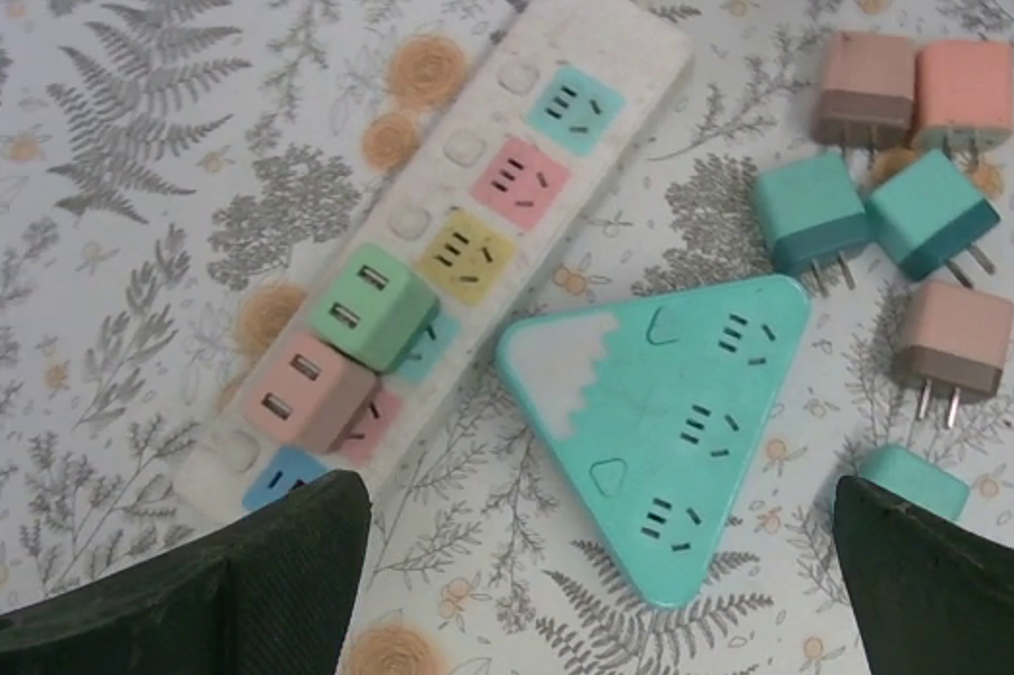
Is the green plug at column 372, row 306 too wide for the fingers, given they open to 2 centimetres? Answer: Yes.
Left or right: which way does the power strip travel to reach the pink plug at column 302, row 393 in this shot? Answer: Left.
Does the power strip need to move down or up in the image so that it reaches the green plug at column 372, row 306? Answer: Down.
